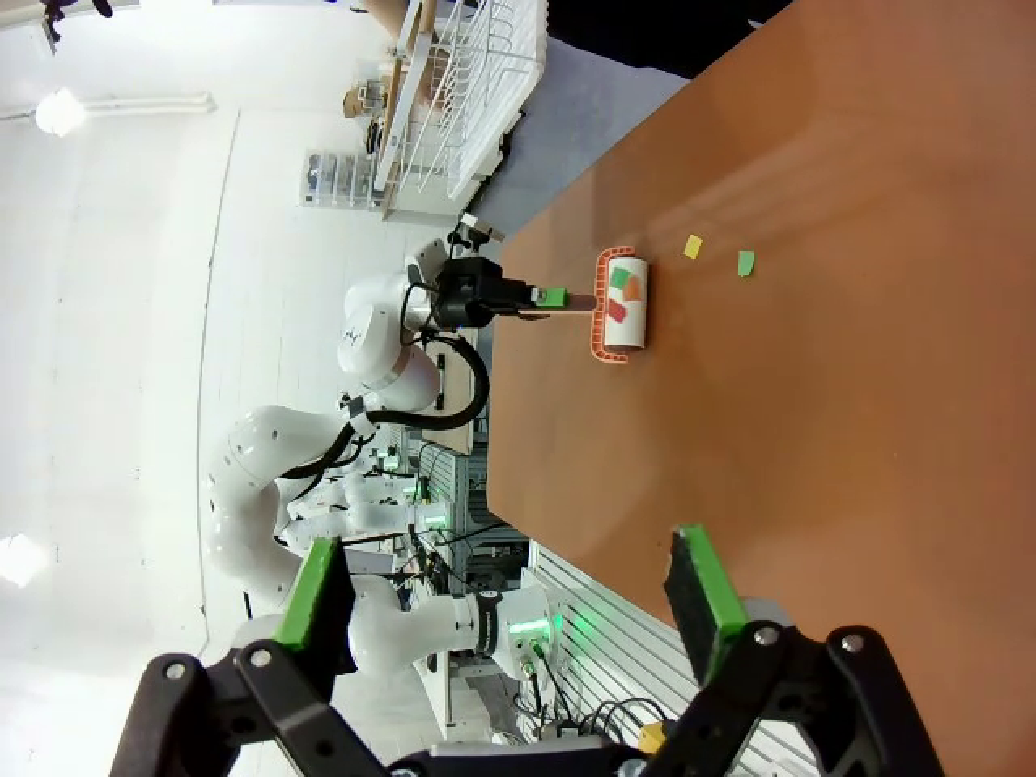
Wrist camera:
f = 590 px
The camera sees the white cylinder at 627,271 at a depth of 0.658 m.
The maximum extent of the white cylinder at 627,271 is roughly 0.110 m.
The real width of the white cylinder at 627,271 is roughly 0.048 m.
